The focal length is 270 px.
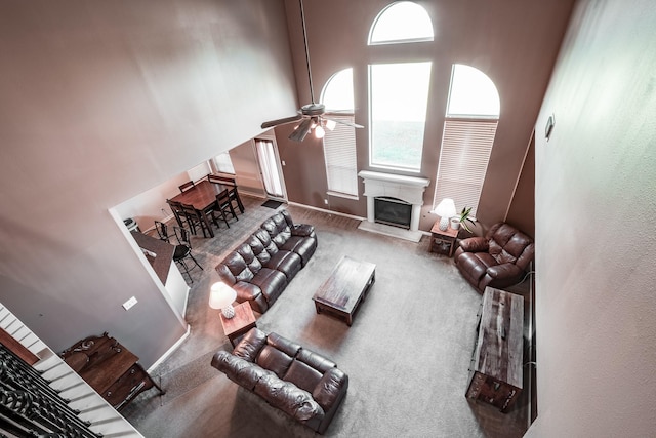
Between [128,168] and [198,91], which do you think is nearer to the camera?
[128,168]

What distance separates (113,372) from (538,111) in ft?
23.2

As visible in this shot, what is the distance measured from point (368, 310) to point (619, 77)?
437 cm

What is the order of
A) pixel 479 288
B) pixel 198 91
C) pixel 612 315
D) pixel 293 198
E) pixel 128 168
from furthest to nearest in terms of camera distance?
pixel 293 198 > pixel 479 288 > pixel 198 91 > pixel 128 168 > pixel 612 315

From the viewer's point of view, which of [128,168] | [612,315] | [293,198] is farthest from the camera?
[293,198]

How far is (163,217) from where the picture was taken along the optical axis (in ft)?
26.8

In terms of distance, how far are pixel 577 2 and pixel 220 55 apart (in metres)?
4.79

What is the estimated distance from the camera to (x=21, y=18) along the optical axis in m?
2.55

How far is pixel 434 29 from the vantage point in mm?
4492

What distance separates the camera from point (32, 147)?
2746mm

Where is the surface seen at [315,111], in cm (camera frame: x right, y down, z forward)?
(-15, -124, 316)

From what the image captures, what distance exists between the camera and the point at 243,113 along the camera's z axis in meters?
4.90

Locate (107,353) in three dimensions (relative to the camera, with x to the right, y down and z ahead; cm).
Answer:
(-285, 173, 354)

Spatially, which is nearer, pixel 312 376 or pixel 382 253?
pixel 312 376

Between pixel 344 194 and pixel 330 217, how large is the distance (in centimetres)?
81

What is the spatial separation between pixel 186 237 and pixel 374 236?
4908 mm

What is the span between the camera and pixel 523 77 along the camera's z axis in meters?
4.26

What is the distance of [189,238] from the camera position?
24.0 feet

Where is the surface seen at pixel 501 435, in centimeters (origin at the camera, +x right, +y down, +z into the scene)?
(209, 261, 330)

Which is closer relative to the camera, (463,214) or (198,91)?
(198,91)

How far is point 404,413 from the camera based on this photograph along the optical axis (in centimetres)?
357

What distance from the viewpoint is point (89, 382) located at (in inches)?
130

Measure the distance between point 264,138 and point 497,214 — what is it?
19.7 feet
